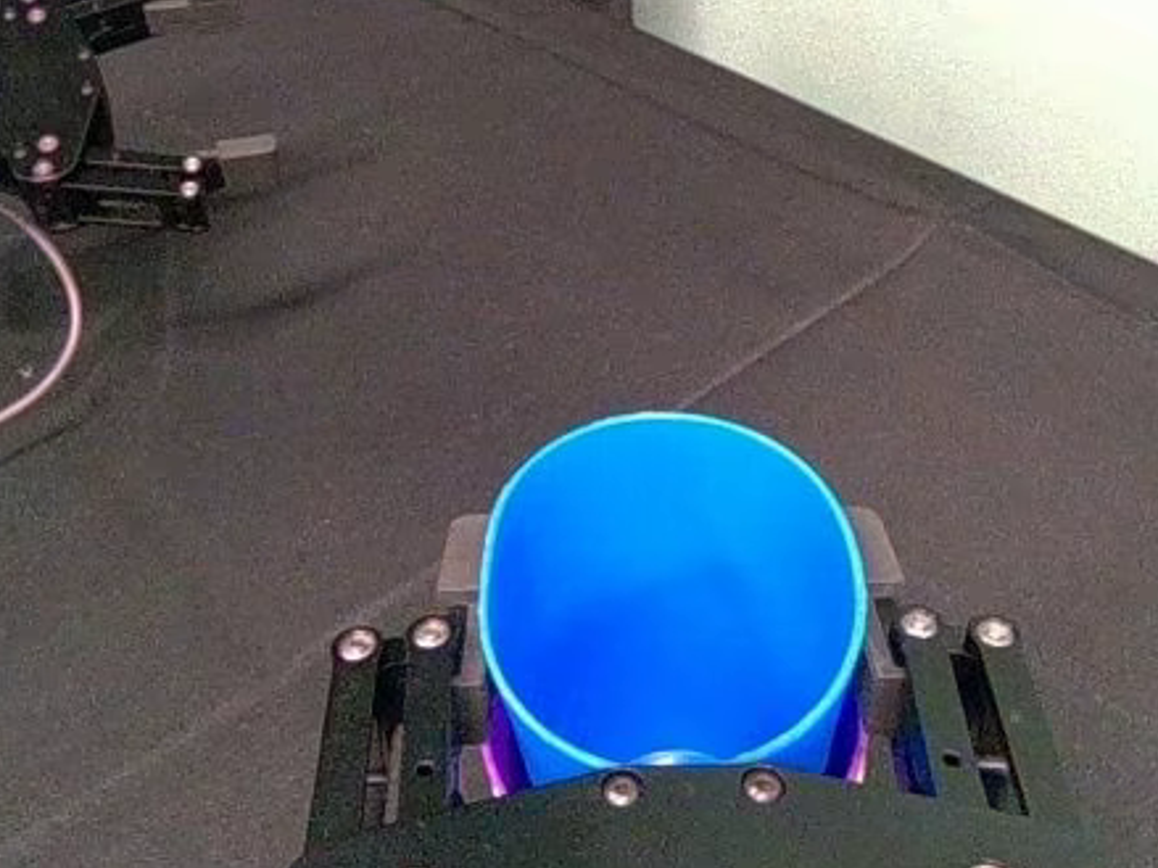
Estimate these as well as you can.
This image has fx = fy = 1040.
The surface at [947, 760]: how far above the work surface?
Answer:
12.4 centimetres
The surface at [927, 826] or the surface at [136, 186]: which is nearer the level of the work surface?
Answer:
the surface at [136, 186]
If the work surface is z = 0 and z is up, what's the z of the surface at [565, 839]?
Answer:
14.6 centimetres
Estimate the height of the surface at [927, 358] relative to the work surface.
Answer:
0.0 centimetres
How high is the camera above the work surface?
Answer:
25.0 centimetres
